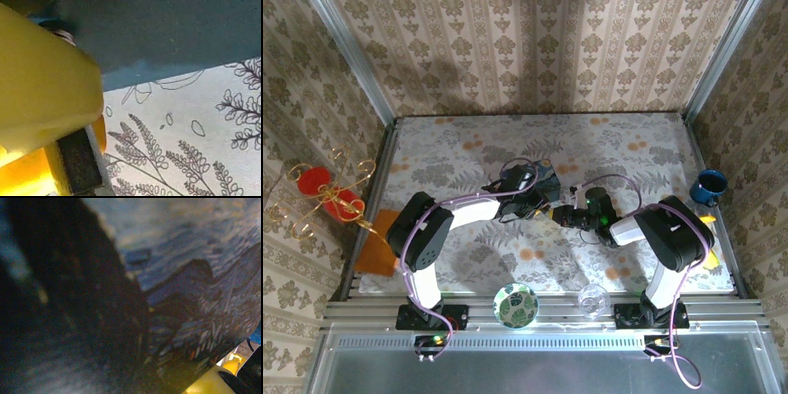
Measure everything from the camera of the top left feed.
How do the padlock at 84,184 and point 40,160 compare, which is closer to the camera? the padlock at 84,184
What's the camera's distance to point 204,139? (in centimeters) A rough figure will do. approximately 13cm
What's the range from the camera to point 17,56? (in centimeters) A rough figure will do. approximately 8cm
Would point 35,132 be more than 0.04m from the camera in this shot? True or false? true
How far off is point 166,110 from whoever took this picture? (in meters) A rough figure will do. approximately 0.14m
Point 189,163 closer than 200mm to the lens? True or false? true
